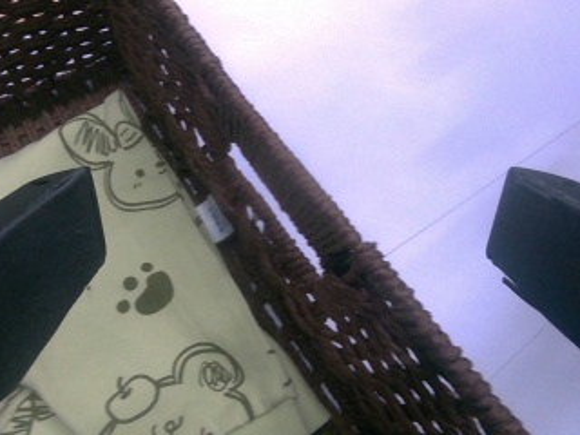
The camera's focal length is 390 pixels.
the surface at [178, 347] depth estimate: 0.19 m
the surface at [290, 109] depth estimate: 0.30 m
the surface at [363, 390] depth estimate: 0.17 m
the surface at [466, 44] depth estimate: 0.36 m
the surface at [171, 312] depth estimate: 0.19 m
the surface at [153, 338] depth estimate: 0.19 m
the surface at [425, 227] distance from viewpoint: 0.27 m
